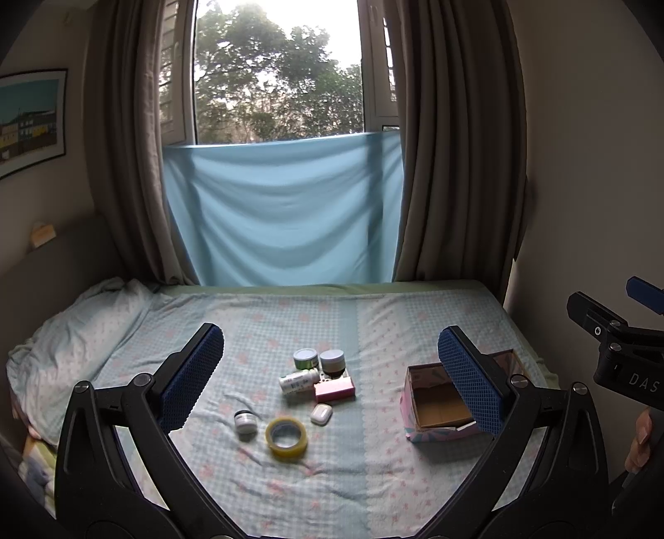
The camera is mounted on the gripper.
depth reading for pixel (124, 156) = 837 mm.
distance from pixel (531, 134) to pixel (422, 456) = 1159 mm.
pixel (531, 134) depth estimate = 718 mm.
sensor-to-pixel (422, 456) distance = 418 mm.
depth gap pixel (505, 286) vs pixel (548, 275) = 272 mm.
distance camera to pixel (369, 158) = 1087 mm.
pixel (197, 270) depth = 1351 mm.
